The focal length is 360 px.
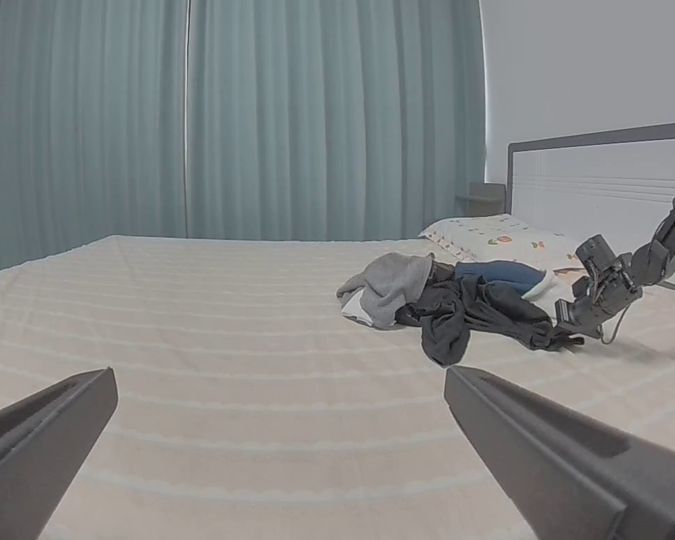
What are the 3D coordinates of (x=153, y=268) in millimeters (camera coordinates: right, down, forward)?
(-589, 11, 1069)

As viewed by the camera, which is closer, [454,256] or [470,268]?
[470,268]

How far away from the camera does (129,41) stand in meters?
1.551

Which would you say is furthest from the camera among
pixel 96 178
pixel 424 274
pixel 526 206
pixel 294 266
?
pixel 96 178

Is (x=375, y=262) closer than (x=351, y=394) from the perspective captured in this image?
No

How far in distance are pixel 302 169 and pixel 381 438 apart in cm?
161.9

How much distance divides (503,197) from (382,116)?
2.497ft

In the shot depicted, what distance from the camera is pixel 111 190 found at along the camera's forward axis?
5.833 feet

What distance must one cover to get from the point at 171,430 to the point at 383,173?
1726 millimetres

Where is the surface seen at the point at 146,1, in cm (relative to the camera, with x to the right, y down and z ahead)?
(-106.7, -152.2, 149.3)

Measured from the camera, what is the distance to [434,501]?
0.341 metres

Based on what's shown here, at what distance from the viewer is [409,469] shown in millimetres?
385

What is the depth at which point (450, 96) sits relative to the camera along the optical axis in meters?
1.841

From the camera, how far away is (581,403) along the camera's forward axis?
1.544ft

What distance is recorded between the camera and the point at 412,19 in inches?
66.78

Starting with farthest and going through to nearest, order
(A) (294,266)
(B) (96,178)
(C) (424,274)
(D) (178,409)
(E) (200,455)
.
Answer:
(B) (96,178), (A) (294,266), (C) (424,274), (D) (178,409), (E) (200,455)

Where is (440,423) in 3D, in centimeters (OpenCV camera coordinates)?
(13.6, 20.1, 46.2)

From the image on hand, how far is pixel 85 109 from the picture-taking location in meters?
1.632

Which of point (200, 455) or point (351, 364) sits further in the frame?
point (351, 364)

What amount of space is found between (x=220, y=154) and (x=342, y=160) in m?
0.665

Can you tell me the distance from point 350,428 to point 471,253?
927 mm

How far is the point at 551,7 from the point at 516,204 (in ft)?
2.885

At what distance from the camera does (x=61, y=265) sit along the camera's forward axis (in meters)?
1.003
